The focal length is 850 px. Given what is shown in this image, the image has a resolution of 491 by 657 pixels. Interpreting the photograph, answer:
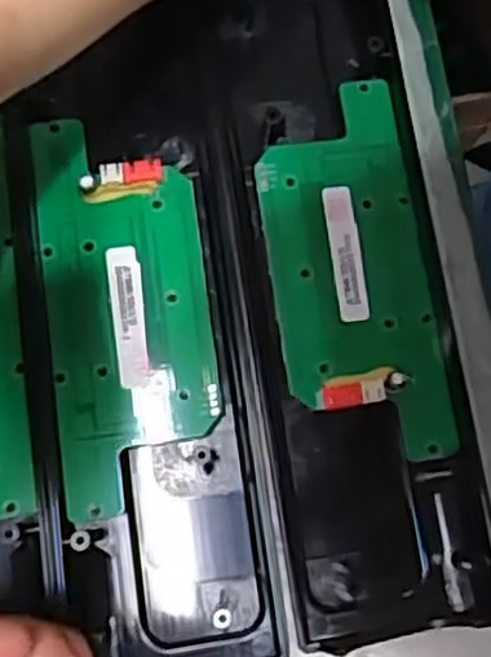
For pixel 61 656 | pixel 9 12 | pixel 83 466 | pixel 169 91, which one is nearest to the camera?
pixel 9 12

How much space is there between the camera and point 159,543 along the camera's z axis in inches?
11.23

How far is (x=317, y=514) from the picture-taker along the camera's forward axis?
0.947 feet

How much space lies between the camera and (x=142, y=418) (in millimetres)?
288

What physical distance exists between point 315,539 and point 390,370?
0.205 feet

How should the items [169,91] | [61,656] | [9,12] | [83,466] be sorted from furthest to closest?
[169,91] → [83,466] → [61,656] → [9,12]

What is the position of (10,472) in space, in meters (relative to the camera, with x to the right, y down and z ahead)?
(-0.076, 0.047, 0.284)

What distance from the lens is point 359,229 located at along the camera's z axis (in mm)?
300

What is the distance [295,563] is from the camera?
28.5 centimetres

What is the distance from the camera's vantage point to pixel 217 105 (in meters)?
0.318

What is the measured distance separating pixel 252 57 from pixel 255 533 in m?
0.176

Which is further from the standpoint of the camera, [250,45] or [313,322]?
[250,45]

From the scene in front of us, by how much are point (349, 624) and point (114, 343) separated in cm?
12.1

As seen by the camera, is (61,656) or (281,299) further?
(281,299)

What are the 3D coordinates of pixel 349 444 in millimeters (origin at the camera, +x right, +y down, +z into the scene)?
(36, 40, 291)

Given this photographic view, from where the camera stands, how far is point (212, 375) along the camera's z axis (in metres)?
0.291

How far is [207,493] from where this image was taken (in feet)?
0.948

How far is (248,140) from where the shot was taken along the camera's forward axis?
1.036 feet

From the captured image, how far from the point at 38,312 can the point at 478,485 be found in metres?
0.160

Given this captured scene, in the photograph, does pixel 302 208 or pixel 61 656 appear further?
pixel 302 208

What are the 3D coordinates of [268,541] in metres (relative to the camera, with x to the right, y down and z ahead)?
(0.008, 0.071, 0.287)

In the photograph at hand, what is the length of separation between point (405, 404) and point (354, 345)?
0.026 m

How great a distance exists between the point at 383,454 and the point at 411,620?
54mm
